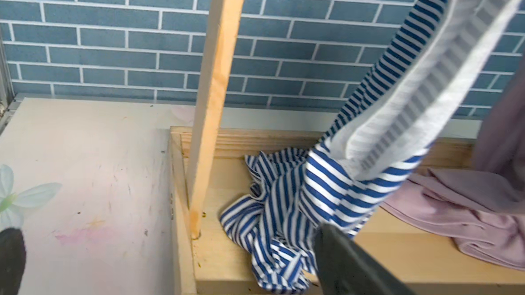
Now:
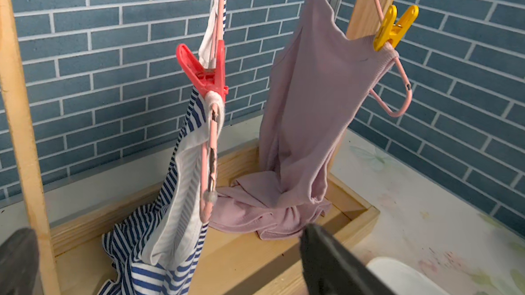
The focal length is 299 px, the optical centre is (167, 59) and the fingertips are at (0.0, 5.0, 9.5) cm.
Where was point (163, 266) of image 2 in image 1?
[350, 175]
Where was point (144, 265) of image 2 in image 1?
[326, 164]
